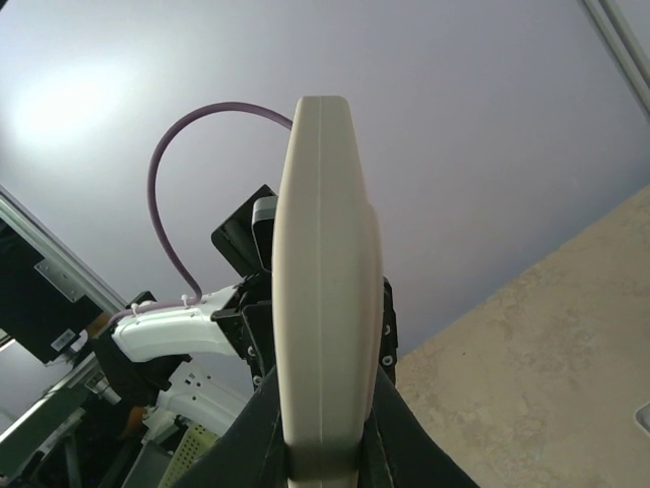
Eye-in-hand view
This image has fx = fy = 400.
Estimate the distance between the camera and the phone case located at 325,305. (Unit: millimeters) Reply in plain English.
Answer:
Along the camera's viewing axis, the phone case located at 325,305 is 53 mm out.
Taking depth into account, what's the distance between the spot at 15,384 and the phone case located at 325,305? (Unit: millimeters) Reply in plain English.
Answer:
Measured point to point, the spot at 15,384 and the phone case located at 325,305 are 4264 mm apart.
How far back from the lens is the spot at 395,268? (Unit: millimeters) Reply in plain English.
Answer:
The estimated depth of the spot at 395,268 from the camera is 796 mm.
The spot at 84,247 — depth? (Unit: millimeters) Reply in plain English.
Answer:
The camera sees the spot at 84,247 at a depth of 800 mm.
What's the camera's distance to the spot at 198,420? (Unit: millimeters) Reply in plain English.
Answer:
The z-distance from the camera to the spot at 198,420 is 513 mm.
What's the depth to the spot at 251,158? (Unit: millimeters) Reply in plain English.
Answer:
The camera is separated from the spot at 251,158 by 732 mm.
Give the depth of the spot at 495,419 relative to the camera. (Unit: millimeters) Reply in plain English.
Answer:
Seen from the camera, the spot at 495,419 lies at a depth of 536 mm.
